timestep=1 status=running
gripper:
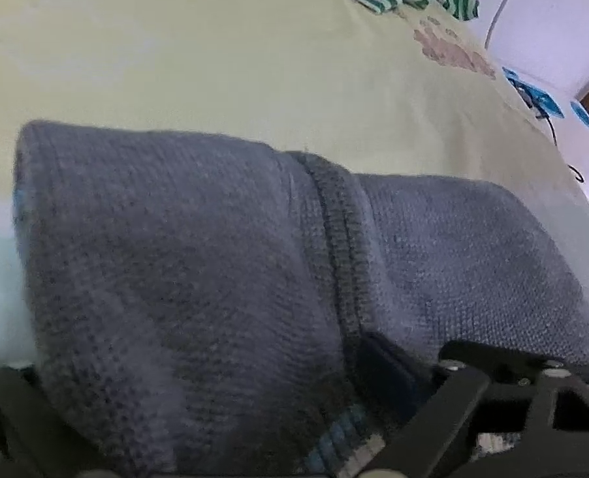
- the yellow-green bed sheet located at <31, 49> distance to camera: 8.8 inches
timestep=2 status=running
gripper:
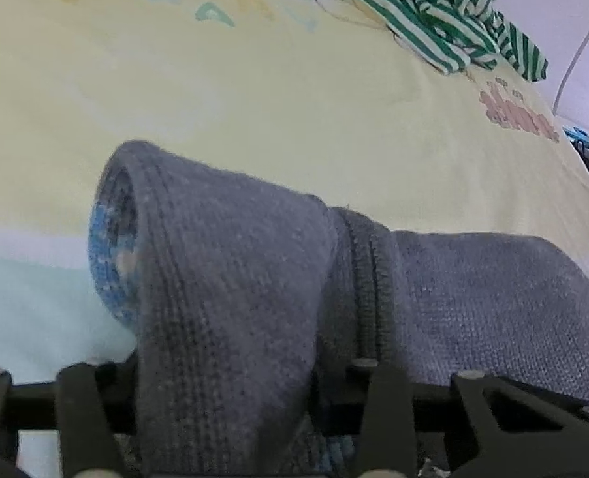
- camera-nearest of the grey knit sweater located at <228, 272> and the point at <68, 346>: the grey knit sweater located at <228, 272>
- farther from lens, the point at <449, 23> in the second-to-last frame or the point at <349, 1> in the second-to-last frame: the point at <449, 23> in the second-to-last frame
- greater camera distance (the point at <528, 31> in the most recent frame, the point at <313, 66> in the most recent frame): the point at <528, 31> in the most recent frame
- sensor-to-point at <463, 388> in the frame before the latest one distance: 4.0 inches
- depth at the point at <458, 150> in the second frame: 15.3 inches
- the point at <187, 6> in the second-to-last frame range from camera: 12.4 inches
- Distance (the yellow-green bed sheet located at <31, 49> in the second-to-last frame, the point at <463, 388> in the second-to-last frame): 10.2 inches
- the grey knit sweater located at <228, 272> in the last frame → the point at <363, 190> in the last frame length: 8.2 inches
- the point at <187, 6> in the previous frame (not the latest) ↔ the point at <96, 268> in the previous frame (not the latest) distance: 11.2 inches
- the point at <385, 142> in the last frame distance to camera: 13.9 inches
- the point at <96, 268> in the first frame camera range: 3.7 inches
